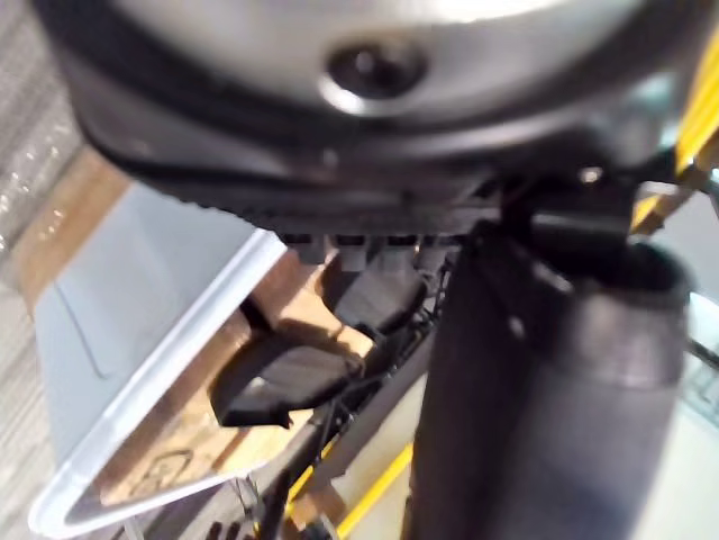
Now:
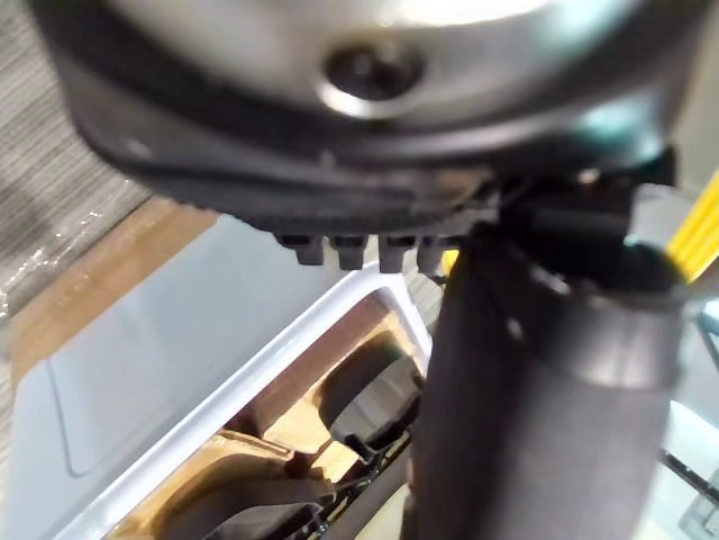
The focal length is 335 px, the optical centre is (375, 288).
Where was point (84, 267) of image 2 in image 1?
[65, 186]
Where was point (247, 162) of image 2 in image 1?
on the gripper
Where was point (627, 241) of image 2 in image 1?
on the gripper
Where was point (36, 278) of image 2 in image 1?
[23, 205]
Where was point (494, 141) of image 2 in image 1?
moved
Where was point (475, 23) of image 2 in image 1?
moved
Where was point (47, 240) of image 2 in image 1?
[21, 162]
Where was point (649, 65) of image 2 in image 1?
on the gripper
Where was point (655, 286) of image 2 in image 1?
on the gripper
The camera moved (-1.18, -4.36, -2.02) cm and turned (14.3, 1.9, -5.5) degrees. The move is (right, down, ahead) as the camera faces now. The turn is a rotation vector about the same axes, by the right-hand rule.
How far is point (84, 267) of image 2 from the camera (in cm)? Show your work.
In image 1: (65, 186)
Lens distortion: small
With the camera's turn undone = (65, 186) rotated by (-14.3, -1.9, 5.5) degrees = (68, 242)
Shift in y = 242 - 267 = -25 px
Pixels from centre = 242 - 288 = -46 px
Depth = (focal length × move down - pixels from centre × move ahead) / shift = (335 × (-4.36) - (-46) × (-2.02)) / (-25) = (-1460.6 - 92.92) / (-25) = -1553.52 / (-25) = 62.1 cm
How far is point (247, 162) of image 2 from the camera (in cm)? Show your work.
In image 1: it moves with the camera, so can't triangulate
Depth ≈ 5.2 cm
